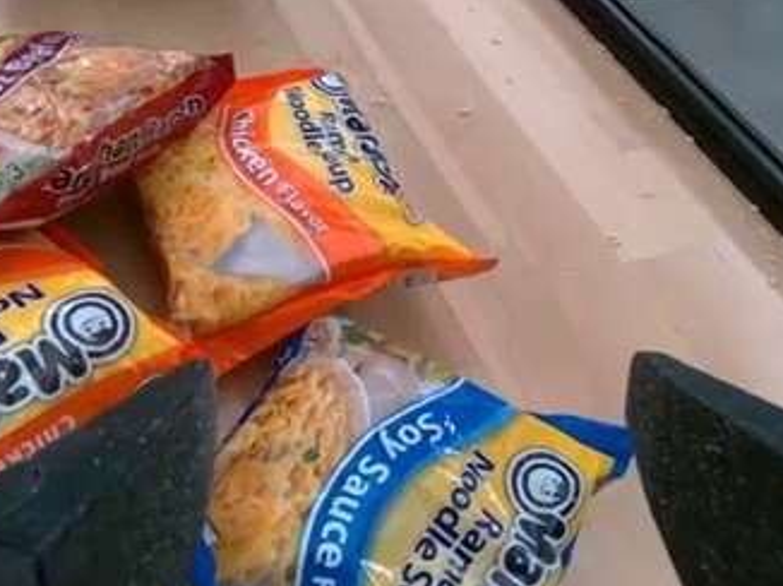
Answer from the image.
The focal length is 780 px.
The orange chicken packet at pixel (277, 200) right or left of gripper? left
Is the blue soy sauce packet at pixel (419, 524) misaligned with the gripper's pointing axis by more than 1in? yes
Is it true that advancing the gripper 2.1in would make its fingertips undershoot the blue soy sauce packet at pixel (419, 524)? yes
